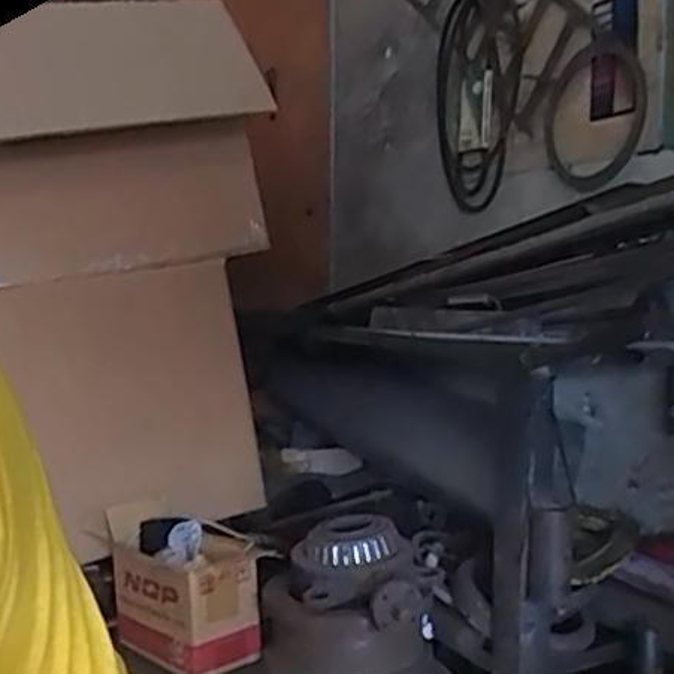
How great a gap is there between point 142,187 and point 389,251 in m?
0.74

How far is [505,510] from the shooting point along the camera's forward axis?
1.02m

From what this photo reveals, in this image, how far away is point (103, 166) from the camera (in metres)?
1.34

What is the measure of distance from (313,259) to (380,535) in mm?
1131

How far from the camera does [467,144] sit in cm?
164.9

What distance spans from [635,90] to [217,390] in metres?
0.79

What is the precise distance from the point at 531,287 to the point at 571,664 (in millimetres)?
500

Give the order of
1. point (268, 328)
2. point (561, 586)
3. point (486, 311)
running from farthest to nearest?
point (268, 328)
point (486, 311)
point (561, 586)

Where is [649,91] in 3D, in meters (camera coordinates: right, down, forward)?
(0.459, -0.360, 1.231)

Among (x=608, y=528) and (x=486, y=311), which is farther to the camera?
(x=608, y=528)

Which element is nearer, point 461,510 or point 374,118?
point 461,510

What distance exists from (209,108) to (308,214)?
0.81 meters

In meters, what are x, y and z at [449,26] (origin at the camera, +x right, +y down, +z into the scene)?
(0.221, -0.613, 1.664)

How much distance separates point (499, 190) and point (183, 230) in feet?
1.98

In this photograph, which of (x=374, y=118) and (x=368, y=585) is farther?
(x=374, y=118)

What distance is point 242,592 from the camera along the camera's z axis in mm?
1112

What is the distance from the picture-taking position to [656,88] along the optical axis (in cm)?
121.6

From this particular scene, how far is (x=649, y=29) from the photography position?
122.8 centimetres

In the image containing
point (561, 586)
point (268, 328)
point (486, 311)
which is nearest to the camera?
point (561, 586)

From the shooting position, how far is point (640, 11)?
123.9 cm

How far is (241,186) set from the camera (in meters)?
1.34

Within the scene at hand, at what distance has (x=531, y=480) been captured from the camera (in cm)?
98.4

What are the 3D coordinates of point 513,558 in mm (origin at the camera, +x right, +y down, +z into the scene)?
(211, 264, 989)
